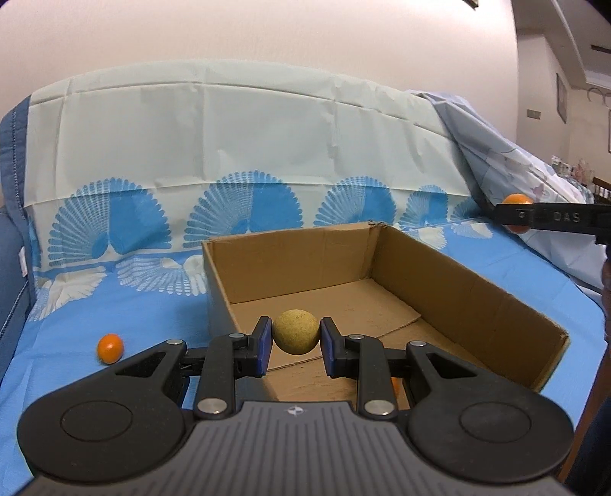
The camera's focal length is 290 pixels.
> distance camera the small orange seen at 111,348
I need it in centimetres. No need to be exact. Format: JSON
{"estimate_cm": 29}
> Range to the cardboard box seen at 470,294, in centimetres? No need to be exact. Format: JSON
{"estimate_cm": 31}
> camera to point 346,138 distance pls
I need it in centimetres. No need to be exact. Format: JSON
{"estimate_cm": 68}
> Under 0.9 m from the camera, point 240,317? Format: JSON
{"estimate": true}
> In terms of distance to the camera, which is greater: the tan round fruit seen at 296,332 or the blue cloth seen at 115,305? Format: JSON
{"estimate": "blue cloth"}
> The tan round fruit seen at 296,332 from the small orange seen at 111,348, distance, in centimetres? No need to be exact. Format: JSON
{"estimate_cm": 29}
